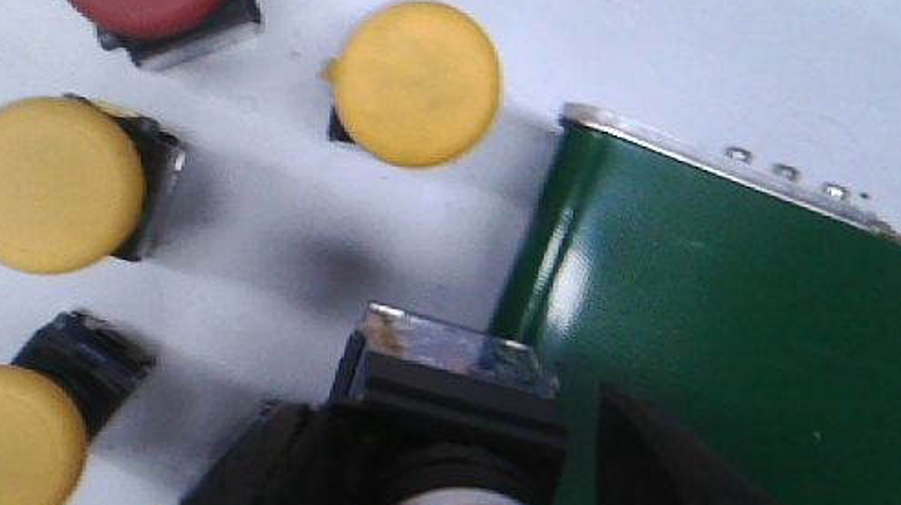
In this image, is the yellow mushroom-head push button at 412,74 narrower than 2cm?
No
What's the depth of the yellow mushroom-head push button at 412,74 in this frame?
About 20.2cm from the camera.
